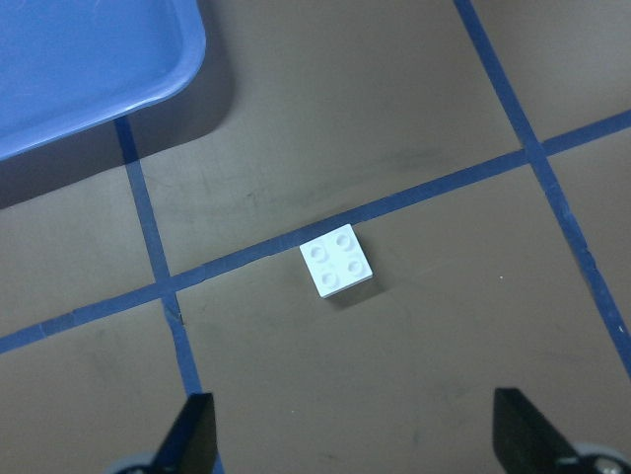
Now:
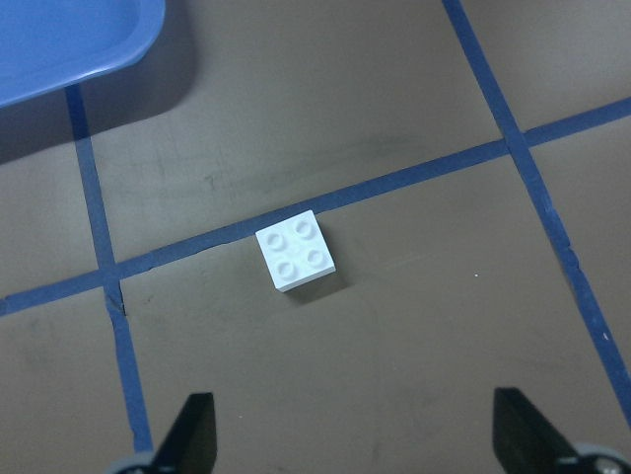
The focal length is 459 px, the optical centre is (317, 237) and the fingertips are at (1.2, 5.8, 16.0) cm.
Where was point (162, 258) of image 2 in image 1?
[213, 270]
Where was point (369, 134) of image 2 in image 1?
[397, 149]
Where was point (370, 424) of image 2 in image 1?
[409, 414]
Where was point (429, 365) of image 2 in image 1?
[461, 361]
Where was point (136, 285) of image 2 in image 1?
[191, 296]
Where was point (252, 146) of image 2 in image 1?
[290, 164]
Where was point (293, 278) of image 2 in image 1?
[335, 286]
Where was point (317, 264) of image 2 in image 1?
[357, 273]
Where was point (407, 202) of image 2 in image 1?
[435, 212]
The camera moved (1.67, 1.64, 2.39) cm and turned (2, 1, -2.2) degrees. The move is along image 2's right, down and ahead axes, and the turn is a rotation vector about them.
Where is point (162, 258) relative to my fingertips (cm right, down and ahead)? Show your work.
In image 1: (213, 270)
Lens distortion: small
Without the rotation = (213, 270) rotated by (-2, -1, 2.2) degrees = (203, 282)
Shift in x = 203 - 162 = 41 px
Pixels from centre = 203 - 317 = -114 px
Depth = (focal length * move right - pixels from centre * move ahead) / shift = (459 * 1.67 - (-114) * 2.39) / 41 = (766.53 - (-272.46)) / 41 = 1038.99 / 41 = 25.3 cm
Right of the camera = (x - centre x) * depth / focal length = (162 - 317) * 25.3 / 459 = -8.5 cm
Down from the camera = (y - centre y) * depth / focal length = (258 - 237) * 25.3 / 459 = 1.2 cm
Offset = (right, down, depth) - fingertips = (-8.5, 1.2, 25.3) - (1.2, 5.8, 16.0) = (-9.7, -4.6, 9.3) cm
Is that point where the fingertips would close? no
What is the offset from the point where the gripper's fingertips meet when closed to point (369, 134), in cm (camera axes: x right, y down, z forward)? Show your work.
In image 1: (397, 149)
Lens distortion: small
Without the rotation = (397, 149) rotated by (-2, -1, 2.2) degrees = (391, 169)
Shift in y = 169 - 134 = 35 px
Pixels from centre = 169 - 237 = -68 px
Depth = (focal length * move down - pixels from centre * move ahead) / shift = (459 * 1.64 - (-68) * 2.39) / 35 = (752.76 - (-162.52)) / 35 = 915.28 / 35 = 26.2 cm
Right of the camera = (x - centre x) * depth / focal length = (369 - 317) * 26.2 / 459 = 3.0 cm
Down from the camera = (y - centre y) * depth / focal length = (134 - 237) * 26.2 / 459 = -5.9 cm
Offset = (right, down, depth) - fingertips = (3.0, -5.9, 26.2) - (1.2, 5.8, 16.0) = (1.8, -11.7, 10.2) cm
Is that point where the fingertips would close? no
